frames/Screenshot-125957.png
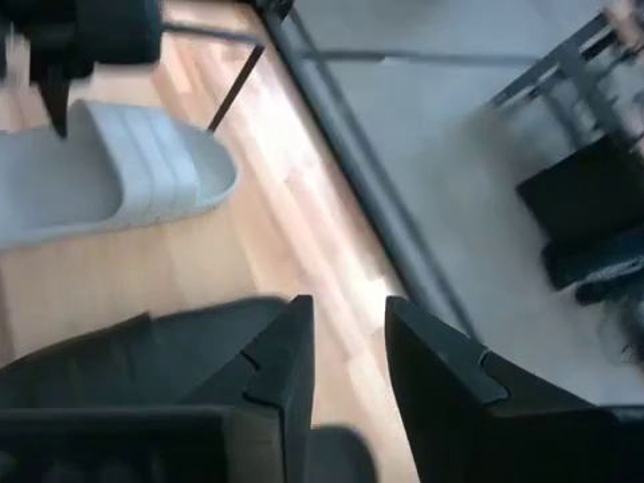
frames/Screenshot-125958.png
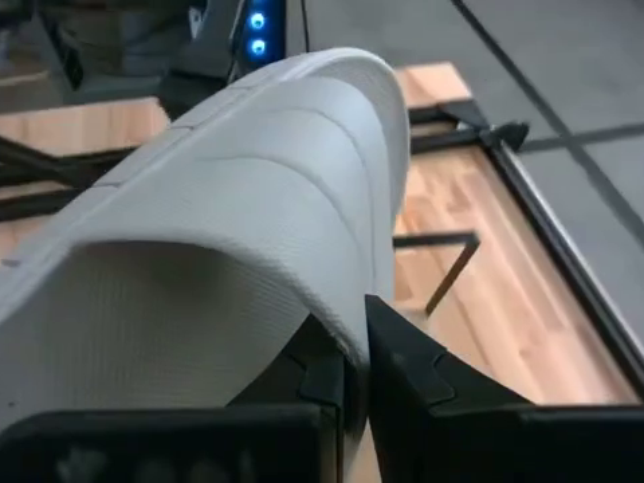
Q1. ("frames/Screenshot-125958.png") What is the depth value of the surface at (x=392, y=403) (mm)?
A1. 77 millimetres

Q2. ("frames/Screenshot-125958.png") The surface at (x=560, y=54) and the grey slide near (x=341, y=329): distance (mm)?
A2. 2888 millimetres

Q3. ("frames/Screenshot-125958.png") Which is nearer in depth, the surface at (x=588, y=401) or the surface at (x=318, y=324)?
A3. the surface at (x=318, y=324)

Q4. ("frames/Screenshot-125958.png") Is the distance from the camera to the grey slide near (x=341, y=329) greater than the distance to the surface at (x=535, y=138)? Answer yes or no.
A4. no

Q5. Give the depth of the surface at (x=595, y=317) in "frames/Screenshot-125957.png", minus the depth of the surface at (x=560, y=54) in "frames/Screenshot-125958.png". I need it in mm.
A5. 458 millimetres

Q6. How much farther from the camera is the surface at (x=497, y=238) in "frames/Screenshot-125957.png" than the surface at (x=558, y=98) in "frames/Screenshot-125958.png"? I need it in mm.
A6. 379 millimetres

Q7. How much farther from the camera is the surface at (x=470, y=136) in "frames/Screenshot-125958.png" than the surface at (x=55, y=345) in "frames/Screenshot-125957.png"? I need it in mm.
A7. 317 millimetres

